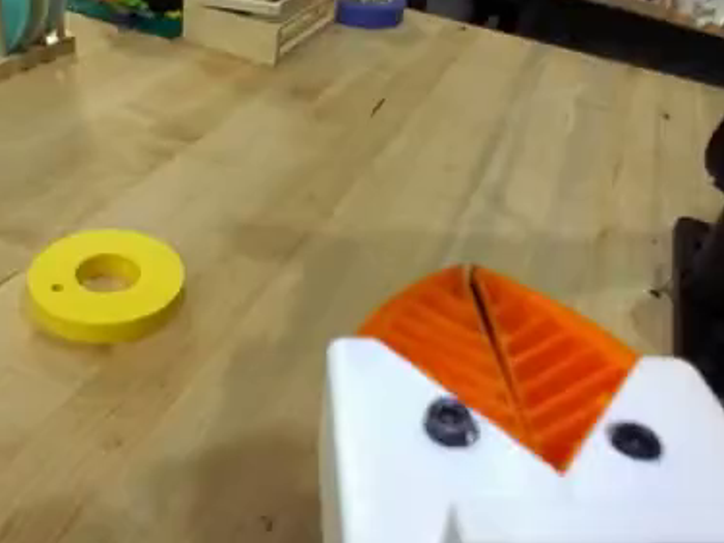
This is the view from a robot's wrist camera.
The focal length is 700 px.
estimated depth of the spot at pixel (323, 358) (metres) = 0.40
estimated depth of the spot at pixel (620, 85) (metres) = 0.84
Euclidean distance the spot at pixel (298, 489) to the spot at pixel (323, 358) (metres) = 0.09
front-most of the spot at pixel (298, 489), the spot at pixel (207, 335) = spot at pixel (298, 489)
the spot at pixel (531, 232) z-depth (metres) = 0.54
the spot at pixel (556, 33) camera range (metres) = 1.75
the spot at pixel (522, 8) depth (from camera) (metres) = 1.75
